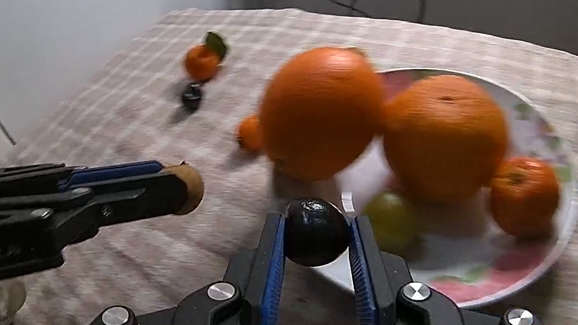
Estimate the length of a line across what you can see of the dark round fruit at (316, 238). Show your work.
Real span: about 2.4 cm
Edge pixels: (316, 198), (316, 266)
Span in pixels = 266 - 198 = 68 px
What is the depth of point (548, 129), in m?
0.184
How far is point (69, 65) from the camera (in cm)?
41.7
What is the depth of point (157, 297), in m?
0.175
